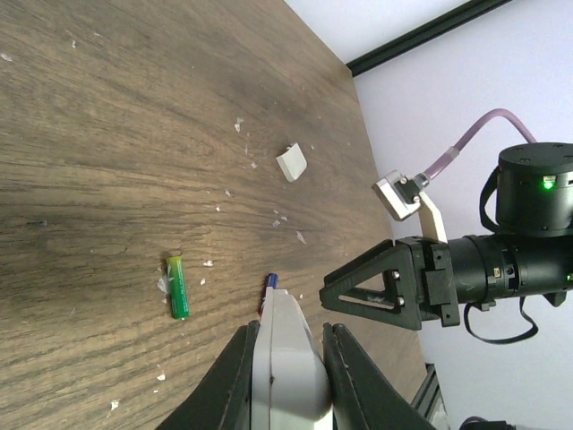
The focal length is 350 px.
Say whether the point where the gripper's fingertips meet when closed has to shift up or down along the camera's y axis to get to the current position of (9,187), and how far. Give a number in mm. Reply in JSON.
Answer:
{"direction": "up", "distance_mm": 50}

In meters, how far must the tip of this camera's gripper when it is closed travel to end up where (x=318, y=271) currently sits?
0.345

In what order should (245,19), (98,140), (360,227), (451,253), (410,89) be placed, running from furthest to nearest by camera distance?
(410,89), (360,227), (245,19), (451,253), (98,140)

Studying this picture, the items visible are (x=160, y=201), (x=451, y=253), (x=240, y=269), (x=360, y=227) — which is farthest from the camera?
(x=360, y=227)

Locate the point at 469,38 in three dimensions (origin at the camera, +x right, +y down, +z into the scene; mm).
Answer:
(396, -395, 765)

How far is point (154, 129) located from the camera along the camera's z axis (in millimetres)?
272

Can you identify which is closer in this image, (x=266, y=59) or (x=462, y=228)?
(x=266, y=59)

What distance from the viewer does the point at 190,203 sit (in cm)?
28.4

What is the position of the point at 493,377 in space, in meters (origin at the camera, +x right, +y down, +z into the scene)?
(0.419, 0.328, 0.714)

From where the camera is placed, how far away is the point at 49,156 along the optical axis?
199 mm

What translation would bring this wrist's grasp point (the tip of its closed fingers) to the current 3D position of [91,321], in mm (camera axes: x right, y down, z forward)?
(-112, 23, 100)

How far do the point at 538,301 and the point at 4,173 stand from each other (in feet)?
2.730

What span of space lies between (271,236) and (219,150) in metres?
0.102

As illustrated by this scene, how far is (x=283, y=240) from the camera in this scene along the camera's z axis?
1.274 ft

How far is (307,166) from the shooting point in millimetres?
493

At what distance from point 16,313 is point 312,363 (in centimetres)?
16.9

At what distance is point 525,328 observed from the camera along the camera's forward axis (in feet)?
2.263

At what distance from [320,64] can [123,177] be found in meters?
0.527

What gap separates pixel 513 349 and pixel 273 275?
621 mm

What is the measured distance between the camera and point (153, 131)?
0.271 metres

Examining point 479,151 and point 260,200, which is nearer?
point 260,200

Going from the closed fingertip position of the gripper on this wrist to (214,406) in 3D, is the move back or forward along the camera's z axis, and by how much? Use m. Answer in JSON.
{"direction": "back", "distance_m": 0.039}

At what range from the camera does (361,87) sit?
0.885 metres

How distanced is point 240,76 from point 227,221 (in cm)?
18.8

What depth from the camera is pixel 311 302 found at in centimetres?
40.2

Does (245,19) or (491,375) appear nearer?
(245,19)

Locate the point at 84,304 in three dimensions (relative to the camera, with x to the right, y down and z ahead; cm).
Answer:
(-11.5, 4.8, 19.4)
